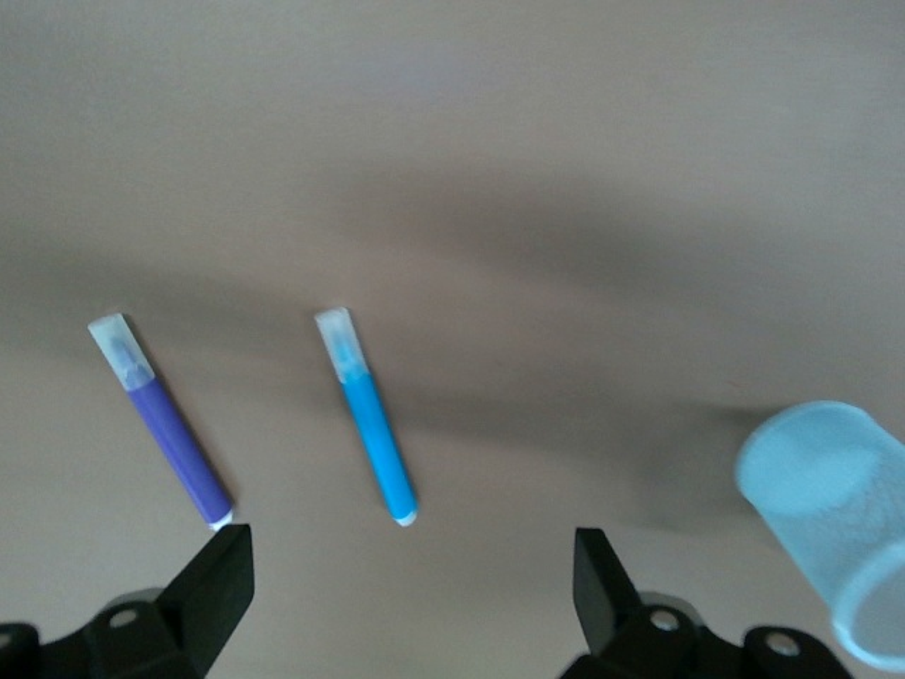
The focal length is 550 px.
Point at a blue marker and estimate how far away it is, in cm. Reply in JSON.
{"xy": [111, 333], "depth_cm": 25.8}
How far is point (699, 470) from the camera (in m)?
0.317
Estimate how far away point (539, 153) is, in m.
0.238
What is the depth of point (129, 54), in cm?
21.5
